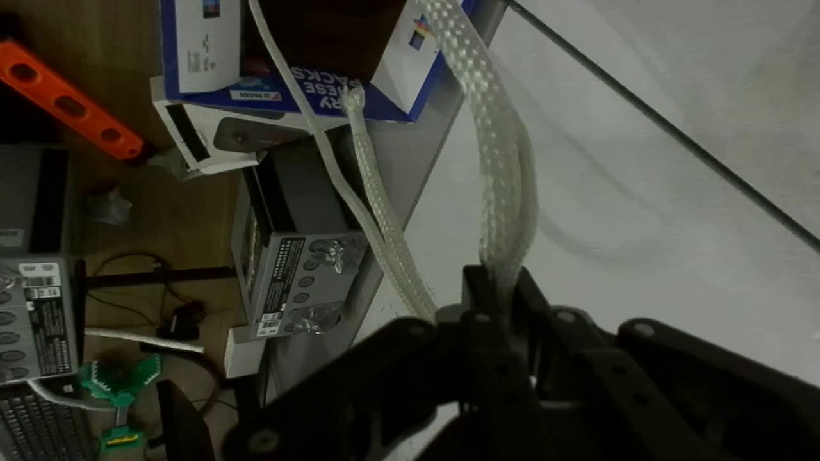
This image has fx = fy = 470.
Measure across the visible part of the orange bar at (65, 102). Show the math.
Physical size ~ 4.4 cm
Endpoints: (56, 117), (76, 88)
Size in pixels = sqrt((76 - 56)**2 + (117 - 88)**2) = 35 px
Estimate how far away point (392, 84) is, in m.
0.514
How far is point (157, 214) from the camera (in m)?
0.745
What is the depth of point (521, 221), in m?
0.153
